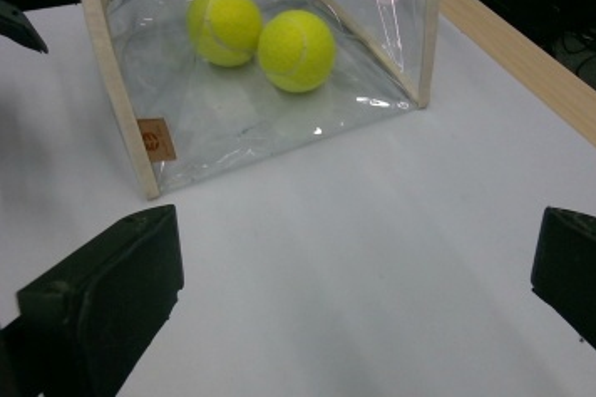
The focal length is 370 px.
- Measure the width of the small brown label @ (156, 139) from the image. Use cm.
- Edge to edge, the small brown label @ (156, 139) spans 1.8 centimeters.
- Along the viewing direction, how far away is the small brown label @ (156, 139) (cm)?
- The camera is separated from the small brown label @ (156, 139) by 24.1 centimeters.
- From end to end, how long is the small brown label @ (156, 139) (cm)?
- Along its longest axis, the small brown label @ (156, 139) measures 3.0 centimeters.
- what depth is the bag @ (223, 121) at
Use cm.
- The z-distance from the camera to the bag @ (223, 121) is 31.0 centimeters.
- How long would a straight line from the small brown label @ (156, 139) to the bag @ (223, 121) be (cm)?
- Taking depth into account, the small brown label @ (156, 139) and the bag @ (223, 121) are 7.8 centimeters apart.
